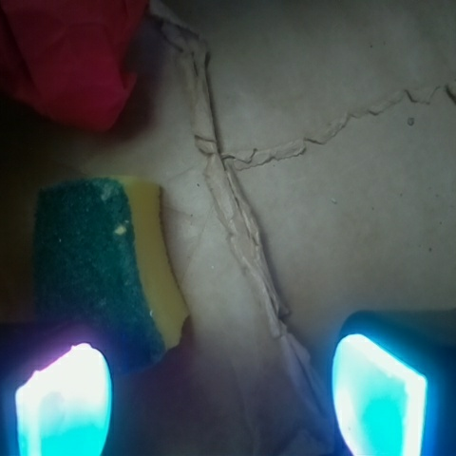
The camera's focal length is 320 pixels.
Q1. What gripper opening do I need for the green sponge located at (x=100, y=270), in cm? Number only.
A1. 3.8

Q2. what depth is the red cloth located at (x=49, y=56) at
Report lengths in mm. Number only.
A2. 69

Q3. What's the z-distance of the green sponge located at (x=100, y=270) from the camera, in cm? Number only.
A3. 7.8

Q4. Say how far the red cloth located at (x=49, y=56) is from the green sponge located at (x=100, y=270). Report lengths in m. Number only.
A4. 0.052

